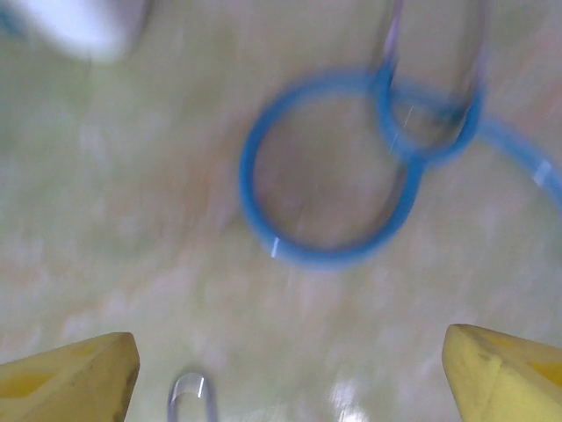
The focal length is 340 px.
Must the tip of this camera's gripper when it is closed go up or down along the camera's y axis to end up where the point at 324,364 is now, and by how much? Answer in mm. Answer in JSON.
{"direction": "down", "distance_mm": 50}

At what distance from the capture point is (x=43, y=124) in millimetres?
192

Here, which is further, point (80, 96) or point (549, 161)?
point (549, 161)

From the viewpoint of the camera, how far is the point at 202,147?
200 mm

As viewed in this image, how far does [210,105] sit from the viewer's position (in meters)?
0.203

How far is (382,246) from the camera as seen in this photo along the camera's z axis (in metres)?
0.203

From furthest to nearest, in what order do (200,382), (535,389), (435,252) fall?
(435,252) → (200,382) → (535,389)

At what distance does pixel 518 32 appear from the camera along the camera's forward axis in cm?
23.2

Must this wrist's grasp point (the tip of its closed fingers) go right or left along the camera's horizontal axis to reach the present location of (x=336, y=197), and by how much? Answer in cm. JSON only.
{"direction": "right", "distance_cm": 3.0}

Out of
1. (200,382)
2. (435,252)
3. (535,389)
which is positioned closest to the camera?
(535,389)

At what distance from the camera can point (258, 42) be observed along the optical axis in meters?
0.211

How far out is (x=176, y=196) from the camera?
0.639 feet

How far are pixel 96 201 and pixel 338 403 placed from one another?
0.177m

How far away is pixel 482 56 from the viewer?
22.6 centimetres

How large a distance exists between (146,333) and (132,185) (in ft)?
0.269

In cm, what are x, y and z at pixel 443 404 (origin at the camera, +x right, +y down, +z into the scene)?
(9.3, 11.2, 19.6)

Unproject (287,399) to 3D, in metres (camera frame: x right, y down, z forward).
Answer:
(0.002, 0.104, 0.188)

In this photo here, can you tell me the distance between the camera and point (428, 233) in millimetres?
207

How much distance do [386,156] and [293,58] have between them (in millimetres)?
84

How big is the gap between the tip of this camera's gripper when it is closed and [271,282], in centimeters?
10.2

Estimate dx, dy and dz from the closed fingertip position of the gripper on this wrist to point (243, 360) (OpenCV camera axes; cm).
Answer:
(-2.4, 4.6, 9.5)

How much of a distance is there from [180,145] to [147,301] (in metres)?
0.090

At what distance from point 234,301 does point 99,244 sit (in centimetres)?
8.1

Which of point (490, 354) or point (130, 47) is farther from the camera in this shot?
point (130, 47)

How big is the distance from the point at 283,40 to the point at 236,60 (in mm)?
32

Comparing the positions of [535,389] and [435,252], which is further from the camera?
[435,252]

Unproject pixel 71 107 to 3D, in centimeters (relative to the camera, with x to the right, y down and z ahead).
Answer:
(-12.2, -6.0, 19.5)
